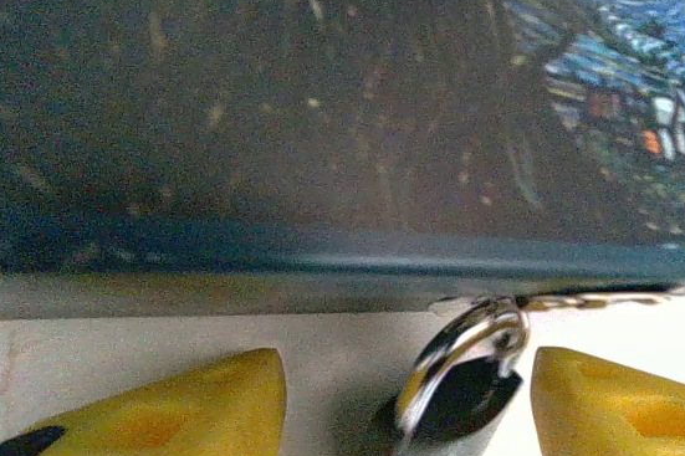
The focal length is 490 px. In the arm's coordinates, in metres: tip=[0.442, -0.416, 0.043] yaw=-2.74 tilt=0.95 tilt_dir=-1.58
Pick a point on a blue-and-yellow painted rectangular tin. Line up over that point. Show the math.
Blue-and-yellow painted rectangular tin: pixel (312, 81)
Where the gripper would land: (407, 371)
Error right in the picture ~ -0.039 m
Error up in the picture ~ 0.019 m
Picture right, in the arm's axes = (cos(yaw), sin(yaw)) = (cos(-2.74), sin(-2.74)) = (-0.920, -0.391)
Picture up, in the arm's axes = (-sin(yaw), cos(yaw)) = (0.391, -0.920)
Move = error right * picture right + error up * picture up = -0.039 * (-0.920, -0.391) + 0.019 * (0.391, -0.920) = (0.043, -0.002) m
Goal = tip + move = (0.442, -0.416) + (0.043, -0.002) = (0.485, -0.418) m
Length of the move = sqrt(0.043**2 + (-0.002)**2) = 0.043 m
Lined up to begin with (within 0.02 m)? 0.043 >= 0.02, so no
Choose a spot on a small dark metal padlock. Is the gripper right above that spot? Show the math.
Small dark metal padlock: pixel (441, 429)
Where the gripper would land: (407, 371)
Error right in the picture ~ 0.001 m
Error up in the picture ~ -0.009 m
Picture right, in the arm's axes = (cos(yaw), sin(yaw)) = (cos(-2.74), sin(-2.74)) = (-0.920, -0.391)
Picture up, in the arm's axes = (-sin(yaw), cos(yaw)) = (0.391, -0.920)
Move = error right * picture right + error up * picture up = 0.001 * (-0.920, -0.391) + (-0.009) * (0.391, -0.920) = (-0.004, 0.008) m
Goal = tip + move = (0.442, -0.416) + (-0.004, 0.008) = (0.438, -0.408) m
Length of the move = sqrt((-0.004)**2 + 0.008**2) = 0.009 m
Lined up (within 0.02 m)? 0.009 < 0.02, so yes
